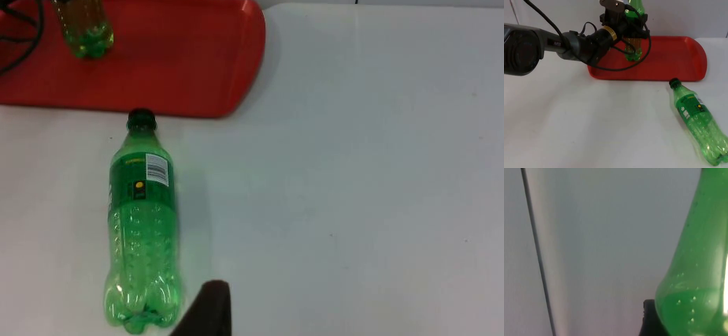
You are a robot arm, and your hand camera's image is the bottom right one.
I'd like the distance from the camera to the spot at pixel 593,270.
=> About 21.3 centimeters
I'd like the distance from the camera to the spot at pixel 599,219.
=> About 20.4 centimeters
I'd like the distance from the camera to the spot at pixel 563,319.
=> About 20.5 centimeters
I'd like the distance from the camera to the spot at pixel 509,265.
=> About 16.6 centimeters
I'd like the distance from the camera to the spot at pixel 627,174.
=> About 21.0 centimeters
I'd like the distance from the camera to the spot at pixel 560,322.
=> About 20.4 centimeters
